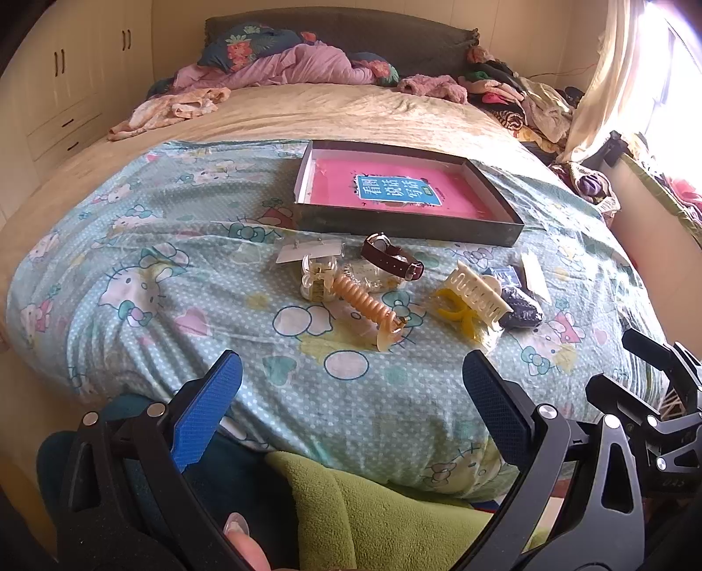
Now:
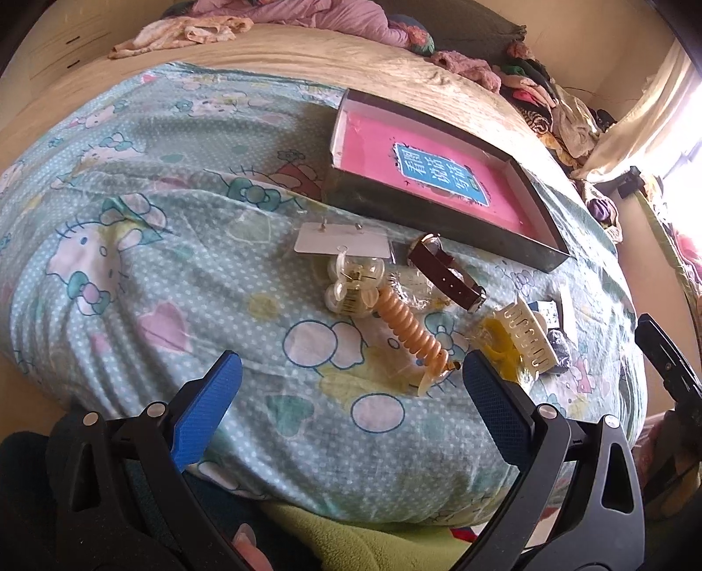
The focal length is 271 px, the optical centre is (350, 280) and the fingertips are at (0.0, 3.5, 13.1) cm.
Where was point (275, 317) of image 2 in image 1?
[267, 307]
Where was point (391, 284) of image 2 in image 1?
[346, 273]
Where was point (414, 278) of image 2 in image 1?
[364, 267]
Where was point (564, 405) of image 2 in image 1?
[547, 355]
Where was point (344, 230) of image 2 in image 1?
[310, 245]
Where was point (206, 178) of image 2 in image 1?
[212, 227]
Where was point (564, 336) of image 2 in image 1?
[528, 293]
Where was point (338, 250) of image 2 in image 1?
[303, 256]
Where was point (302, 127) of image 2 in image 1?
[278, 180]
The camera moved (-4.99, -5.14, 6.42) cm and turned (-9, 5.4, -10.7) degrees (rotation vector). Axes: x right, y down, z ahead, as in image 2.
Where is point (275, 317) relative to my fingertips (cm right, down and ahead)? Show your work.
In image 1: (267, 307)
Lens distortion: small
With the camera's turn undone = (267, 307) rotated by (9, -5.4, 10.7) degrees = (238, 246)
Shift in y = 246 - 317 = -71 px
Pixels from centre = 246 - 280 = -34 px
Depth = (focal length * move down - pixels from centre * move ahead) / shift = (271 * (-5.14) - (-34) * 6.42) / (-71) = (-1392.94 - (-218.28)) / (-71) = -1174.66 / (-71) = 16.5 cm
Right of the camera = (x - centre x) * depth / focal length = (275 - 350) * 16.5 / 271 = -4.6 cm
Down from the camera = (y - centre y) * depth / focal length = (317 - 280) * 16.5 / 271 = 2.3 cm
Offset = (right, down, depth) - fingertips = (-4.6, 2.3, 16.5) - (0.0, 3.5, 13.1) = (-4.6, -1.2, 3.4) cm
If I closed now, would that point be between the fingertips? no
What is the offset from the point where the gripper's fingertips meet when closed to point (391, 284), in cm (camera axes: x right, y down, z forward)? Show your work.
In image 1: (346, 273)
Lens distortion: small
With the camera's turn undone = (346, 273) rotated by (9, -5.4, 10.7) degrees = (326, 227)
Shift in x = 326 - 391 = -65 px
Pixels from centre = 326 - 350 = -24 px
Depth = (focal length * move right - pixels from centre * move ahead) / shift = (271 * (-4.99) - (-24) * 6.42) / (-65) = (-1352.29 - (-154.08)) / (-65) = -1198.21 / (-65) = 18.4 cm
Right of the camera = (x - centre x) * depth / focal length = (391 - 350) * 18.4 / 271 = 2.8 cm
Down from the camera = (y - centre y) * depth / focal length = (284 - 280) * 18.4 / 271 = 0.3 cm
Offset = (right, down, depth) - fingertips = (2.8, 0.3, 18.4) - (0.0, 3.5, 13.1) = (2.8, -3.2, 5.3) cm
If I closed now, would that point be between the fingertips? no
